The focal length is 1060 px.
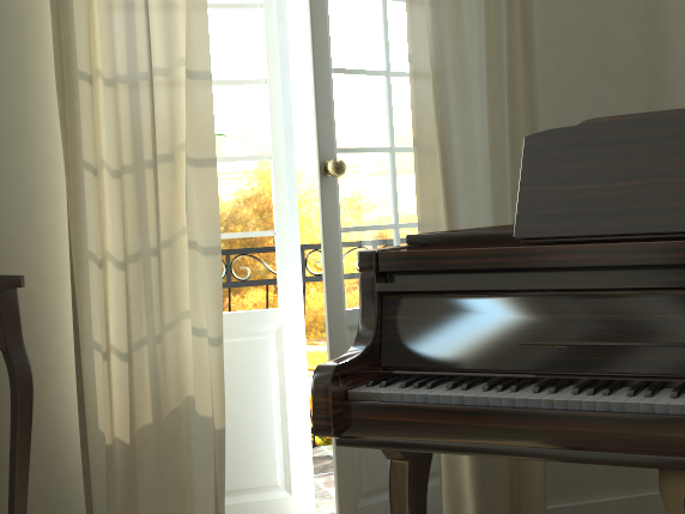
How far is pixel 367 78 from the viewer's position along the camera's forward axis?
395 centimetres

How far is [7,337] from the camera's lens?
3139 mm

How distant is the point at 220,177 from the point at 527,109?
116 cm

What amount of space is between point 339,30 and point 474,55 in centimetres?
50

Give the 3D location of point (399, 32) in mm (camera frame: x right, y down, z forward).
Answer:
(218, -859, 4060)

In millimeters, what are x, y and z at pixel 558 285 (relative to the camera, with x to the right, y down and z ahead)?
(473, 62, 2335)

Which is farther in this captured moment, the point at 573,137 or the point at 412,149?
the point at 412,149

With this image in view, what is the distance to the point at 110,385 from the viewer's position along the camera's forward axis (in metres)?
3.40

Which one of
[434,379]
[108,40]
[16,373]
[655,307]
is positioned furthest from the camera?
[108,40]

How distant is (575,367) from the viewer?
2.33 metres

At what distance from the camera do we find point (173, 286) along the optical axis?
3548 mm

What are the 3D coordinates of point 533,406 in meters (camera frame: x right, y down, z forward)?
(0.39, 0.31, 2.20)

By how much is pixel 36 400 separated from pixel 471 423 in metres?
1.83

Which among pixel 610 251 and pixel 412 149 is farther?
pixel 412 149

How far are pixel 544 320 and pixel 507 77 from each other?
165 centimetres

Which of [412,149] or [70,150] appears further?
[412,149]

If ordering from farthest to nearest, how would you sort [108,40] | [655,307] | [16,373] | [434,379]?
[108,40] > [16,373] > [434,379] > [655,307]

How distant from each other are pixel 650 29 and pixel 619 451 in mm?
2473

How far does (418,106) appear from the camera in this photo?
370 cm

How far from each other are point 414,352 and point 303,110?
889cm

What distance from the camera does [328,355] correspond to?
3.79 metres

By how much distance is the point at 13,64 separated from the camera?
11.5 ft

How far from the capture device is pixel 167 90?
3.48 m
